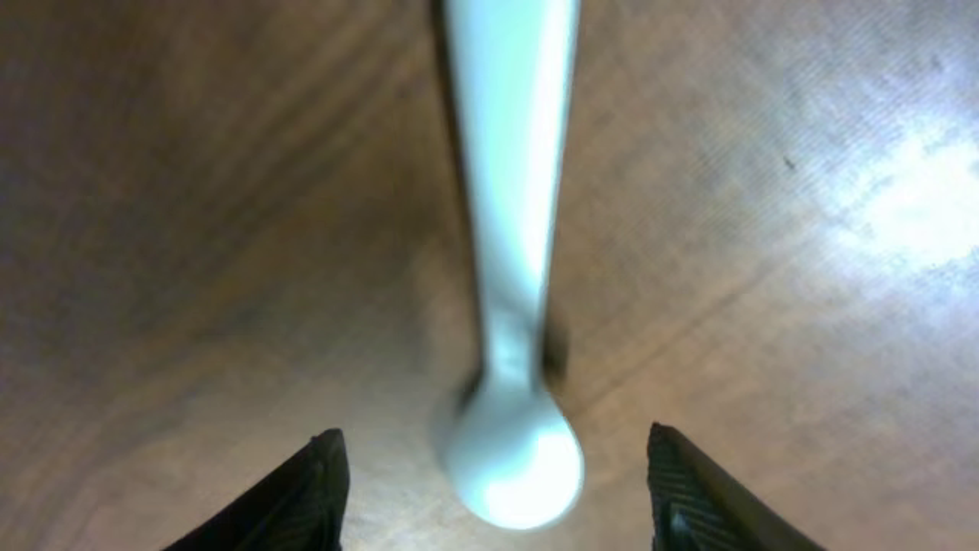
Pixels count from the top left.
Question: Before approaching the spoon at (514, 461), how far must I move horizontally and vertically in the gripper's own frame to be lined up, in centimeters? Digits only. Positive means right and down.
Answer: 0.7, 2.4

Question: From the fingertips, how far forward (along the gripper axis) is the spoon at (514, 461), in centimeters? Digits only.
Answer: 2.2

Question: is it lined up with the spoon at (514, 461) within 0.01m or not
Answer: No.

